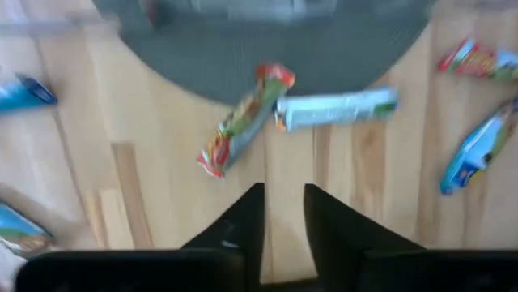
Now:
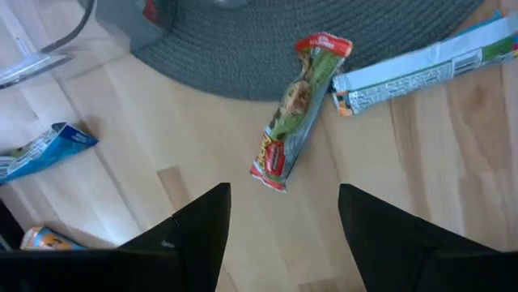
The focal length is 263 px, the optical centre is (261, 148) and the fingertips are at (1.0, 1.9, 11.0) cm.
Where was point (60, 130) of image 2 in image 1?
[27, 84]
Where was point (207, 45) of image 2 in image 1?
[187, 49]
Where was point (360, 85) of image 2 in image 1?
[295, 110]
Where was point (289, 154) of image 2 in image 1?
[233, 151]
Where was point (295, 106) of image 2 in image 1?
[246, 114]
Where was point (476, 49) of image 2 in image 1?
[371, 104]
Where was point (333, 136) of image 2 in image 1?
[269, 144]
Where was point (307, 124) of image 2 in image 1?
[251, 130]
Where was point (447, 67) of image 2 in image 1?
[352, 111]
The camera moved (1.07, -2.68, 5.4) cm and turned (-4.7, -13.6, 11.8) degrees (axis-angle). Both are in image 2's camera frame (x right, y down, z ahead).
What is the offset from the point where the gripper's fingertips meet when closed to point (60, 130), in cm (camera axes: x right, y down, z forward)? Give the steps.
In image 1: (27, 84)
Lens distortion: small
With the camera's turn undone = (27, 84) rotated by (4.7, 13.6, -11.8) degrees = (110, 110)
Parallax in x = 110 - 60 = 50 px
Pixels from centre = 110 - 261 = -151 px
Depth = (focal length · move right - pixels from centre · move ahead) / parallax = (263 · 1.07 - (-151) · 5.4) / 50 = (281.41 - (-815.4)) / 50 = 1096.81 / 50 = 21.9 cm
Right of the camera ≈ -17.0 cm
Down from the camera ≈ -1.6 cm
Offset = (right, down, depth) - fingertips = (-17.0, -1.6, 21.9) - (1.0, 1.9, 11.0) = (-18.0, -3.5, 10.9) cm
Would the fingertips close on that exact spot? no
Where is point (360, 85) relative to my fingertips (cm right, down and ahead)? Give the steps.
In image 1: (295, 110)
Lens distortion: small
With the camera's turn undone = (295, 110) rotated by (4.7, 13.6, -11.8) degrees = (351, 71)
Parallax in y = 71 - 85 = -14 px
Pixels from centre = 71 - 148 = -77 px
Depth = (focal length · move down - pixels from centre · move ahead) / parallax = (263 · (-2.68) - (-77) · 5.4) / (-14) = (-704.84 - (-415.8)) / (-14) = -289.04 / (-14) = 20.6 cm
Right of the camera = (x - centre x) · depth / focal length = (360 - 261) · 20.6 / 263 = 7.8 cm
Down from the camera = (y - centre y) · depth / focal length = (85 - 148) · 20.6 / 263 = -4.9 cm
Offset = (right, down, depth) - fingertips = (7.8, -4.9, 20.6) - (1.0, 1.9, 11.0) = (6.8, -6.8, 9.6) cm
Would the fingertips close on that exact spot? no
